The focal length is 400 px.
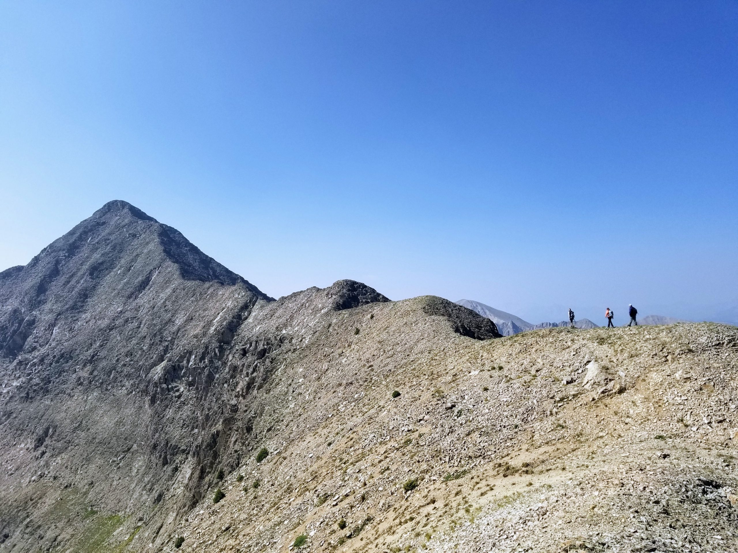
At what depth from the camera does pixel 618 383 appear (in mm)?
24094

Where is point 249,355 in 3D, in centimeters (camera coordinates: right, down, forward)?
(-2109, 1395, 7006)

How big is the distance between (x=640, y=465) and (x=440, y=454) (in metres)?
11.4

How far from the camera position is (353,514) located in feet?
80.3

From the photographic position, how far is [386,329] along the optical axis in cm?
5281

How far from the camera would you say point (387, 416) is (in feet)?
110

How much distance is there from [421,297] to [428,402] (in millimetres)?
27149

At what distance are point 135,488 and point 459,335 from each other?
207 ft

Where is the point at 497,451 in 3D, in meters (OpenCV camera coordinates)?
(7.61, 10.37, 23.42)

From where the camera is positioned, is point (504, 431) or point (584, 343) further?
point (584, 343)

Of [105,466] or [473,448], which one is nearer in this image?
[473,448]

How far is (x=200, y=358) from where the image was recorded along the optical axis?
79438 millimetres

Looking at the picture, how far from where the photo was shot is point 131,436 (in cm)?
7781

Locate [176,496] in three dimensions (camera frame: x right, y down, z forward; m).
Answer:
(-27.27, 31.27, 56.12)

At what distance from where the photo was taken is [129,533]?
193 ft

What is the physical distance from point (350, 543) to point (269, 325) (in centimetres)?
5483

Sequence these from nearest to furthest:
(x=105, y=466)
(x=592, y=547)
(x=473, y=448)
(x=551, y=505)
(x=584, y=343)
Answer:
1. (x=592, y=547)
2. (x=551, y=505)
3. (x=473, y=448)
4. (x=584, y=343)
5. (x=105, y=466)

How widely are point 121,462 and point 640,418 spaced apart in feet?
280

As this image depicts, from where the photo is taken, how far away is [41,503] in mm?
72375

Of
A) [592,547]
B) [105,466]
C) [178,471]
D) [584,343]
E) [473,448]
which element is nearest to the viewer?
[592,547]

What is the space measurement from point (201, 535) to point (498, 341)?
3202 centimetres

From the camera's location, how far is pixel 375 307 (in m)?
61.9
